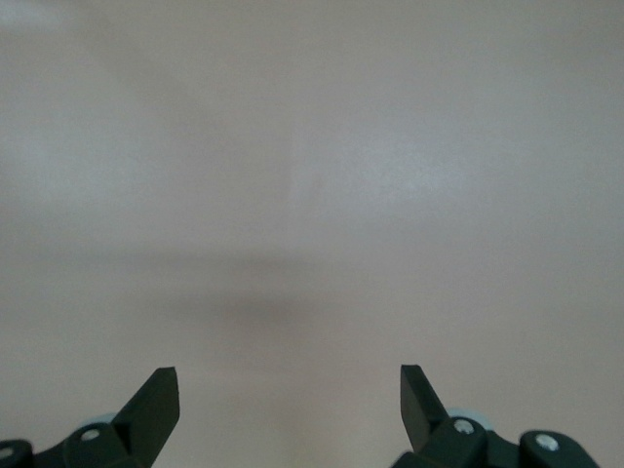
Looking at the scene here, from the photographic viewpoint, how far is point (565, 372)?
2.046ft

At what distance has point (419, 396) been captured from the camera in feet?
0.403

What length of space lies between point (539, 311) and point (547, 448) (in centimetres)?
61.6

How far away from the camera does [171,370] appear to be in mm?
147

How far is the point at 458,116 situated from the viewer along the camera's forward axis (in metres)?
0.598

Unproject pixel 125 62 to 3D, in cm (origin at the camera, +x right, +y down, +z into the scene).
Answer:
(-31.6, -28.8, 62.4)

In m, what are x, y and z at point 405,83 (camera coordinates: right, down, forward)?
(0.144, -0.242, 0.598)

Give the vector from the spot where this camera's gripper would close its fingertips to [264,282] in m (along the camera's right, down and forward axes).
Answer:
(-0.074, 0.020, 0.480)

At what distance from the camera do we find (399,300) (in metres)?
0.632

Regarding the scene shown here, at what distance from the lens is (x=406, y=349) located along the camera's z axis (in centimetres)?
63.8

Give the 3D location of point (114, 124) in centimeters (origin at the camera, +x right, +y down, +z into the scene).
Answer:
(-33.9, -18.9, 63.5)

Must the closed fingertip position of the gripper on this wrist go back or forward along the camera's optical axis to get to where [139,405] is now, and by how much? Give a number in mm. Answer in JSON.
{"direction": "back", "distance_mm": 44}

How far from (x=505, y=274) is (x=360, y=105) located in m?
0.363

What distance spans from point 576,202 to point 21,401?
1035mm

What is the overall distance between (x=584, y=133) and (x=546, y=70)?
11.5 centimetres

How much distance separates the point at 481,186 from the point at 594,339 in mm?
316

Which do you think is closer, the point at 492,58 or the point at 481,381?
the point at 492,58

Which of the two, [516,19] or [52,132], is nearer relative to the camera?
[516,19]

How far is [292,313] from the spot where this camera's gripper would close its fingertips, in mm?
488

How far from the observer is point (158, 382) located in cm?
13.8

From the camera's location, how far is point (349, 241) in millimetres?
628

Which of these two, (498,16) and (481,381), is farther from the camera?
(481,381)

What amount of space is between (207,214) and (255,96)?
211mm

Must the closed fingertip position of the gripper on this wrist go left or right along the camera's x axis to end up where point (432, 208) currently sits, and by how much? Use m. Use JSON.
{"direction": "right", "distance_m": 0.203}

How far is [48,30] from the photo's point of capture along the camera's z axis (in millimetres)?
629
